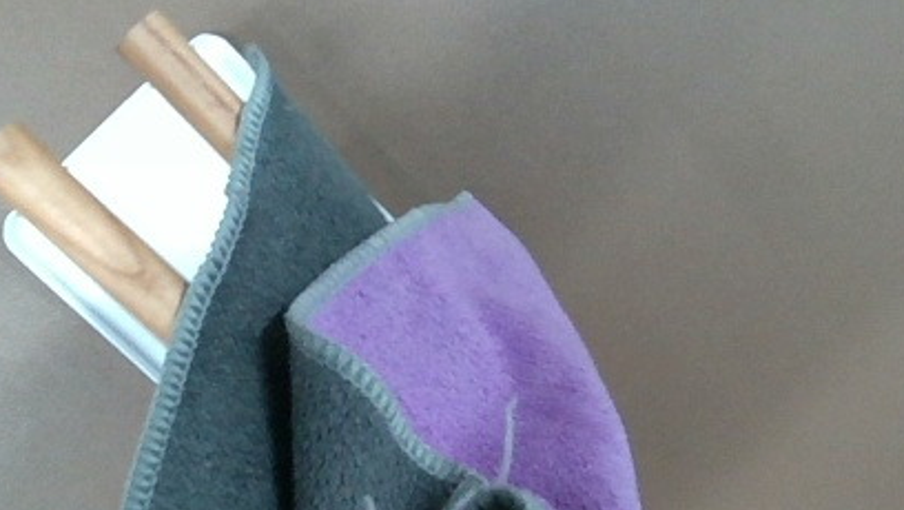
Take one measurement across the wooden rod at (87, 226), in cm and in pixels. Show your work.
Actual span ≈ 1.3 cm
Edges: (63, 252), (105, 209)
Apparent span = sqrt((105 - 63)^2 + (252 - 209)^2) = 60 px
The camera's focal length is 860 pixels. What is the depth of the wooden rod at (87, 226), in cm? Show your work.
Distance from the camera = focal length * actual span / apparent span = 860 * 1.3 / 60 = 18.6 cm
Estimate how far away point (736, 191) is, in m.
0.38
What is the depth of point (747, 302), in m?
0.38
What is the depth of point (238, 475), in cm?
17.9
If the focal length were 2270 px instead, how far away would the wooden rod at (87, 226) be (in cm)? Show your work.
Distance from the camera = focal length * actual span / apparent span = 2270 * 1.3 / 60 = 49.2 cm
